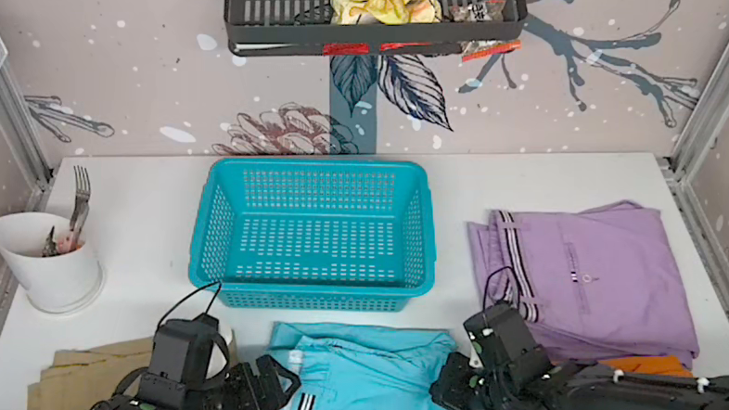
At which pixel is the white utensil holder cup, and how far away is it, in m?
(20, 239), 1.017 m
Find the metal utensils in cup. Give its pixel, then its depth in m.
(70, 239), 1.020 m
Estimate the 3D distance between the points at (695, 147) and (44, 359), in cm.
115.9
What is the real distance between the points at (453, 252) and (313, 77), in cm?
38.2
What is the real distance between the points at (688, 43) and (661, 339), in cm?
49.5
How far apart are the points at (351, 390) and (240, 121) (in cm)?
54.0
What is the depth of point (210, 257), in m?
1.028
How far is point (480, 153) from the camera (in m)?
1.250
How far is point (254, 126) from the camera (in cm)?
123.1
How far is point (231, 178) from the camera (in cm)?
112.1
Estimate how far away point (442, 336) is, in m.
0.969
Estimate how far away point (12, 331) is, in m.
1.044
